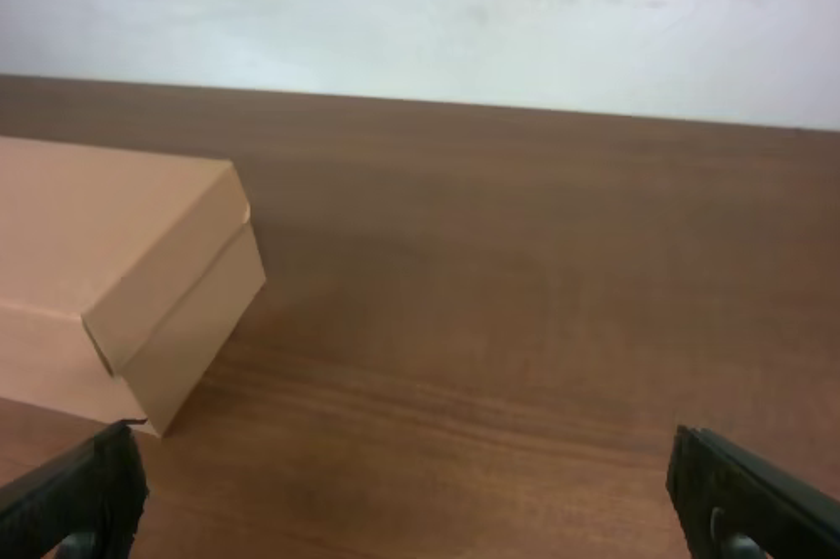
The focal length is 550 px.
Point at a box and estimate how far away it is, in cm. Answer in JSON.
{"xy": [71, 271], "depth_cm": 25.9}
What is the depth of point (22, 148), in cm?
35.6
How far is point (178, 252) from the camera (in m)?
0.292
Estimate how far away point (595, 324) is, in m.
0.358
